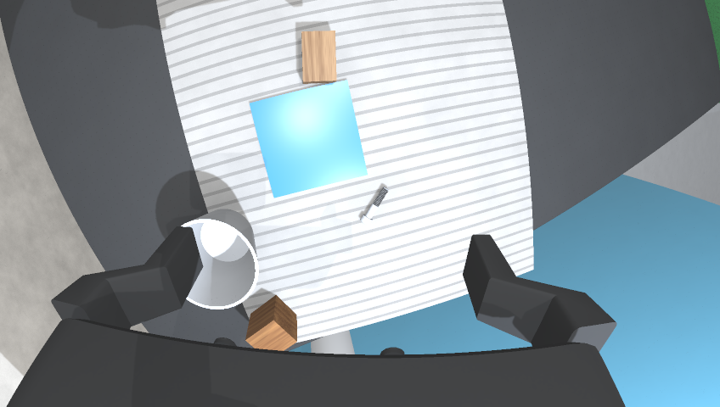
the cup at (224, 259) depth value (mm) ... 375
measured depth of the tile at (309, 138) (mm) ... 355
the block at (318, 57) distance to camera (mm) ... 313
